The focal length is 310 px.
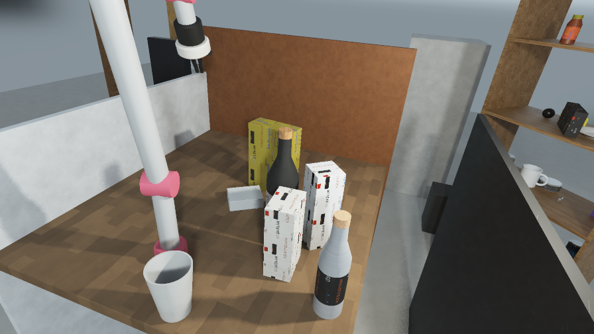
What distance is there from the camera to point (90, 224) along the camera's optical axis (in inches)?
32.03

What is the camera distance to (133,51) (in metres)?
0.47

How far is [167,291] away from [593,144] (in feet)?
4.58

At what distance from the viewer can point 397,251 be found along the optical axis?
6.133 feet

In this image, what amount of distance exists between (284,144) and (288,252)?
0.23 m

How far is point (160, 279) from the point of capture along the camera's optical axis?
59.8cm

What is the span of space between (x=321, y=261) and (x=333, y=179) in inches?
7.85

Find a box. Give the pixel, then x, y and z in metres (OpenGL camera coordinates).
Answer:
(321, 201), at (0.055, -0.078, -0.719)

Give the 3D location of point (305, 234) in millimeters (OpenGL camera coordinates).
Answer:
(23, -172, -793)

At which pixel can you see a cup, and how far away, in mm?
[174, 293], 544 mm

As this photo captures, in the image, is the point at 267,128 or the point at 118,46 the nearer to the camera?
the point at 118,46

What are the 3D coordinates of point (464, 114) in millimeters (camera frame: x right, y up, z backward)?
(1103, 343, -2068)

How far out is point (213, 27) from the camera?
4.001ft

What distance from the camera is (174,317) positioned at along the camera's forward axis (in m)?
0.58

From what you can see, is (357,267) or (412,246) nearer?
(357,267)

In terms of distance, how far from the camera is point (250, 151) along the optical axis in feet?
3.17

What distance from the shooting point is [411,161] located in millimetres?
2320

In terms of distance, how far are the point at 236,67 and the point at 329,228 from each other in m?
0.80

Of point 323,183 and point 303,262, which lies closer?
point 323,183
